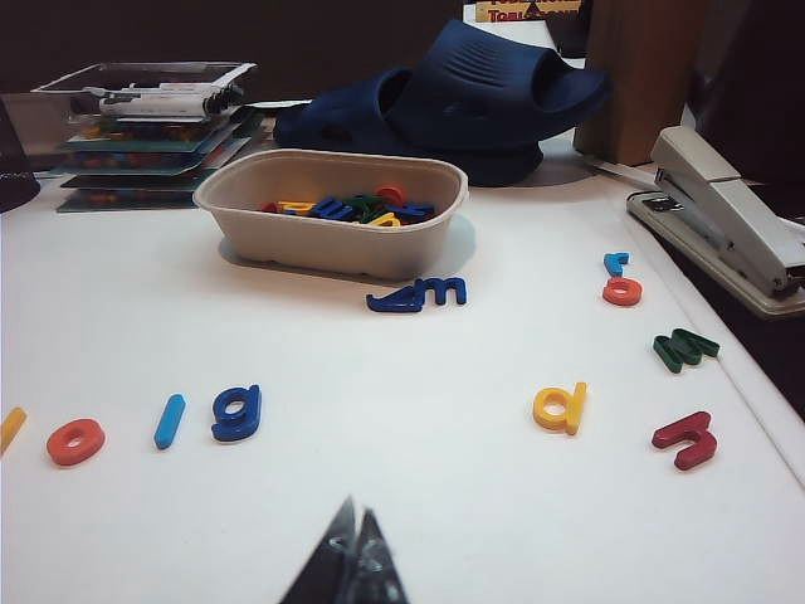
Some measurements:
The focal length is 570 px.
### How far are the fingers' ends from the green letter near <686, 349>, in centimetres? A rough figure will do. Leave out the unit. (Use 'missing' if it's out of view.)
27

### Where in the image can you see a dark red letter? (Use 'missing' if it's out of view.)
<686, 433>

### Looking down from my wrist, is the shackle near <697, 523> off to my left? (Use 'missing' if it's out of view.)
missing

